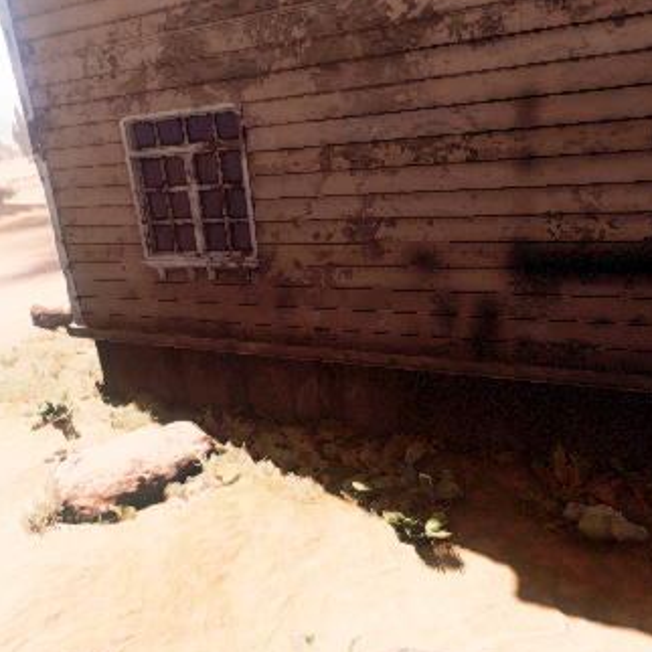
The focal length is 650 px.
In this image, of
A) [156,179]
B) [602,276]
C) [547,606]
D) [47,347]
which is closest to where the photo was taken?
[547,606]

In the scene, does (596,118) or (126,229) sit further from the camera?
(126,229)

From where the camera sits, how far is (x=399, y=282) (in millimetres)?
6003

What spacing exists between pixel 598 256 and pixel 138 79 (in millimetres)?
4370

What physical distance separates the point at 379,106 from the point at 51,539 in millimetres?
4671

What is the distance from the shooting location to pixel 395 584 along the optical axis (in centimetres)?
481

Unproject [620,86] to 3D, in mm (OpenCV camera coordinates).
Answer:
(1939, -1604, 4914)

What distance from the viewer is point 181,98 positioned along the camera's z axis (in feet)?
20.2

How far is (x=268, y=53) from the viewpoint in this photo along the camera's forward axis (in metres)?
5.71

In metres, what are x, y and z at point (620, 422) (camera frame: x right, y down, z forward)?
(2.41, 0.83, 5.86)

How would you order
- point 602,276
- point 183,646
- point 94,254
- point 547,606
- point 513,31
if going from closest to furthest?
point 183,646
point 547,606
point 513,31
point 602,276
point 94,254

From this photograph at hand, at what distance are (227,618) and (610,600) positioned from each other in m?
2.62

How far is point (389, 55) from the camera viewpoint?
538cm

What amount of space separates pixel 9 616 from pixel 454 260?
462cm

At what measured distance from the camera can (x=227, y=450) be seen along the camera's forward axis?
6.62m

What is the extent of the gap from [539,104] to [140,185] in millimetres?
3813

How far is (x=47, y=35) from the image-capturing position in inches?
253

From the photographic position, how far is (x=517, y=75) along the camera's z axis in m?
5.12

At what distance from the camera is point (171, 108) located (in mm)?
6220

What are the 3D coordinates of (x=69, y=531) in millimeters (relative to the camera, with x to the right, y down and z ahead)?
(-2340, 1879, 5503)

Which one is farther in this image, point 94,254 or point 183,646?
point 94,254

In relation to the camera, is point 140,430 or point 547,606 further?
point 140,430

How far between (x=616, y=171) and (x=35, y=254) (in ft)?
50.8
